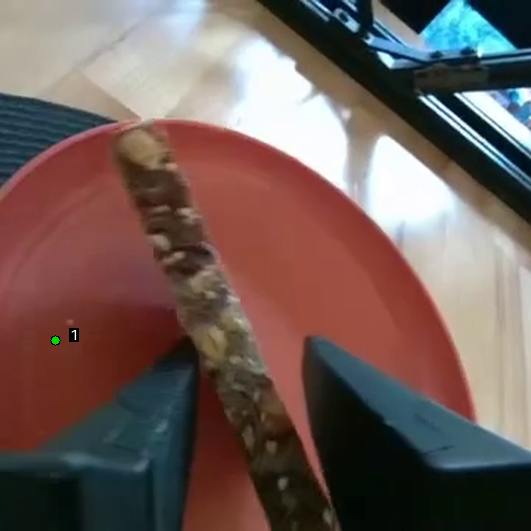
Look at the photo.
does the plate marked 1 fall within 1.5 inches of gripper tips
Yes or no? no
